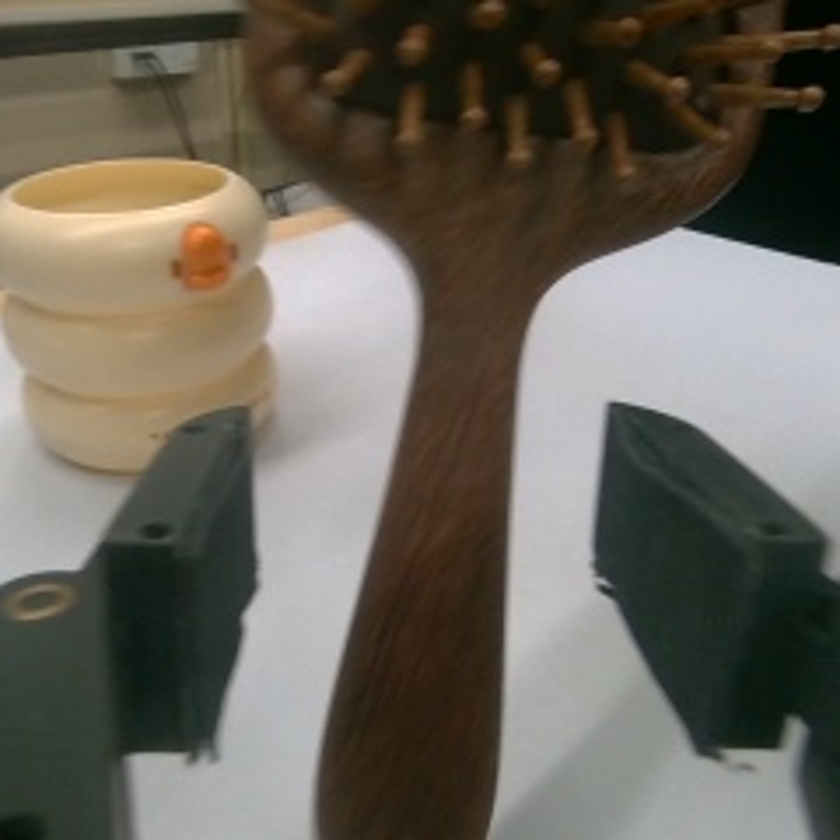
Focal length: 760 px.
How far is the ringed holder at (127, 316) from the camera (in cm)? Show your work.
Physical size ≈ 9.7 cm
Edges: (8, 342), (266, 280)
Apparent size = sqrt((266 - 8)^2 + (342 - 280)^2) = 265 px
Depth = focal length * physical size / apparent size = 760 * 9.7 / 265 = 27.8 cm
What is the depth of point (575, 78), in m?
0.11
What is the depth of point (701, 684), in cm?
7.8
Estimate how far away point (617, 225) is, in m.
0.11
